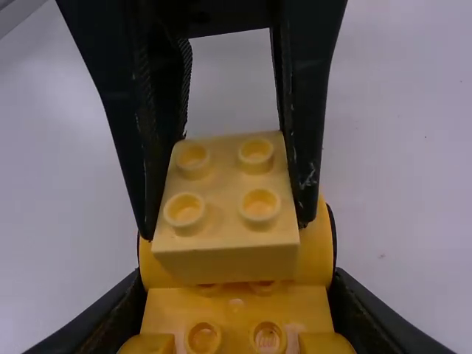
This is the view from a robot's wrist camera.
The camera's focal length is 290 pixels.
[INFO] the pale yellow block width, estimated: 3.1 cm
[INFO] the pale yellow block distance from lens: 6.7 cm
